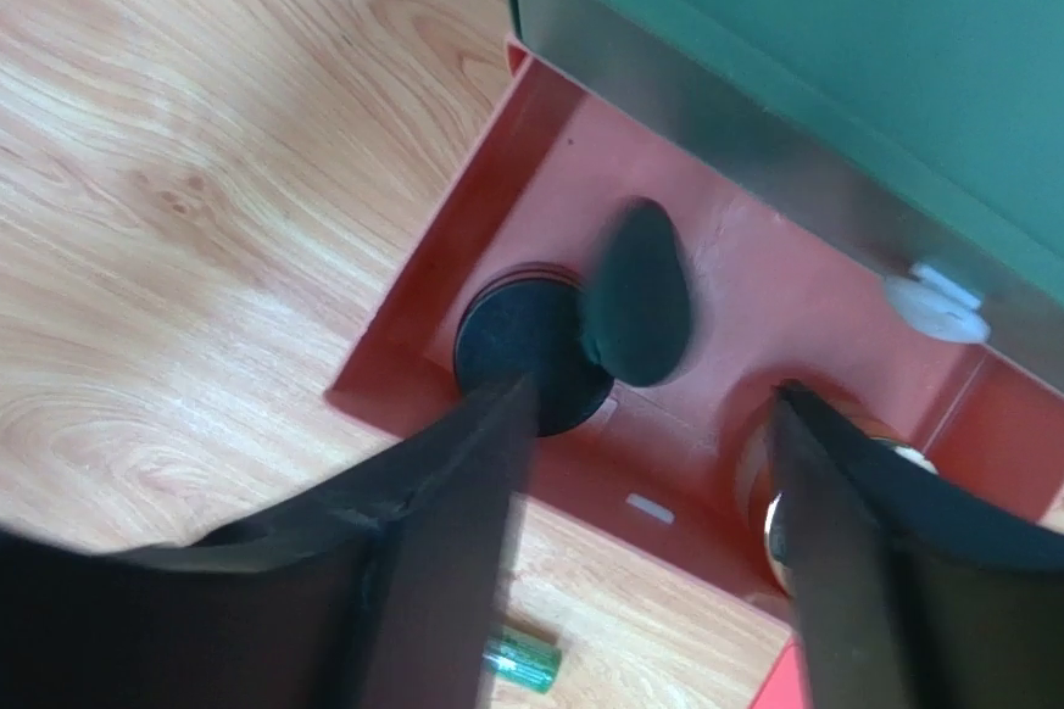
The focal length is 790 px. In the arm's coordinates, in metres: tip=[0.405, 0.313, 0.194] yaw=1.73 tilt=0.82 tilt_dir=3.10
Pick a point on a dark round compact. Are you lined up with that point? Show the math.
Dark round compact: at (510, 329)
Where the gripper would land if it went straight down: (596, 342)
Gap right in the picture ~ -0.024 m
Gap up in the picture ~ 0.004 m
Picture right, in the arm's axes = (cos(yaw), sin(yaw)) = (cos(1.73), sin(1.73)) = (-0.159, 0.987)
Picture up, in the arm's axes = (-sin(yaw), cos(yaw)) = (-0.987, -0.159)
Move = gap right * picture right + gap up * picture up = -0.024 * (-0.159, 0.987) + 0.004 * (-0.987, -0.159) = (0.000, -0.024) m
Target = tip + move = (0.405, 0.313) + (0.000, -0.024) = (0.405, 0.289) m
Length of the move = sqrt(0.000**2 + (-0.024)**2) = 0.024 m
Lined up (within 0.02 m)? 0.024 >= 0.02, so no
